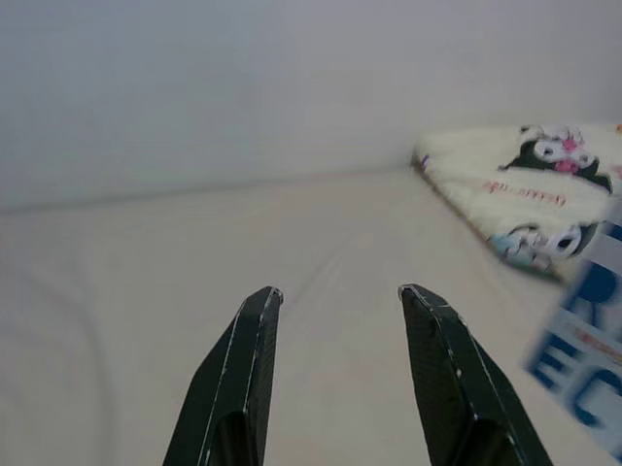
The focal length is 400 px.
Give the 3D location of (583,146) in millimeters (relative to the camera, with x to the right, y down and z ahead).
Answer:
(599, -193, 878)

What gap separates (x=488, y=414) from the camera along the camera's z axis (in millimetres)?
67

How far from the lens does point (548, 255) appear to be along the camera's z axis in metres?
0.590

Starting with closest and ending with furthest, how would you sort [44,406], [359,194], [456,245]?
[44,406], [456,245], [359,194]

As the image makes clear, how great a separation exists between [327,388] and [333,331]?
8.8cm

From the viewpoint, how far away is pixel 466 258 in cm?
67.2

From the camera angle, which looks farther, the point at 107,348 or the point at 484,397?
the point at 107,348

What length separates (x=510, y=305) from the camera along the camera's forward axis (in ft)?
1.900

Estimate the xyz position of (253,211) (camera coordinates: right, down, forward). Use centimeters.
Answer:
(-12.2, -4.4, 79.9)

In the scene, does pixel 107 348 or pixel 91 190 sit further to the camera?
pixel 91 190

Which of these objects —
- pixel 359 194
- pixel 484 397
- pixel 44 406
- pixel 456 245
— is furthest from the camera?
pixel 359 194

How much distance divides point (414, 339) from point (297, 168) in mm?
821

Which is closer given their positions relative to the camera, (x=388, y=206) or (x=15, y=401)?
(x=15, y=401)

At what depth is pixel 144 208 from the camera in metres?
0.802

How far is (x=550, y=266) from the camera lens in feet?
1.959

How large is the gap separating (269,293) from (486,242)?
0.683 metres

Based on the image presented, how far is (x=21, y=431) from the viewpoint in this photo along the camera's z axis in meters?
0.414

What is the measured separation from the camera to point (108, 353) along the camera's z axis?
0.496m

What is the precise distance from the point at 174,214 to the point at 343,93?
42.8 cm

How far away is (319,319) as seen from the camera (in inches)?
21.77

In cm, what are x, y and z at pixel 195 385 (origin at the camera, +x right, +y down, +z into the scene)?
(-2.2, 2.8, 7.2)

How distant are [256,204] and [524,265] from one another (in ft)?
1.654

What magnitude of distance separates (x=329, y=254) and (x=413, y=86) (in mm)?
441
